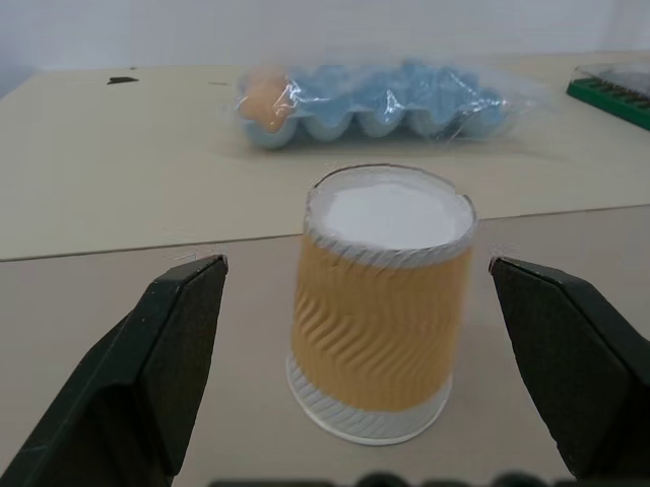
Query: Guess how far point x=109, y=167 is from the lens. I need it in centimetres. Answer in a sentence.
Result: From the viewpoint of this photo, point x=109, y=167 is 32.2 cm away.
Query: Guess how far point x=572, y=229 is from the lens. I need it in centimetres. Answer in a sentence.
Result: From the viewpoint of this photo, point x=572, y=229 is 25.5 cm away.
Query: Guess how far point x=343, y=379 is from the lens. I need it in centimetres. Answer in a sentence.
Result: From the viewpoint of this photo, point x=343, y=379 is 13.6 cm away.
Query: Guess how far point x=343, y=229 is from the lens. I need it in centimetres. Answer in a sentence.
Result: From the viewpoint of this photo, point x=343, y=229 is 11.4 cm away.
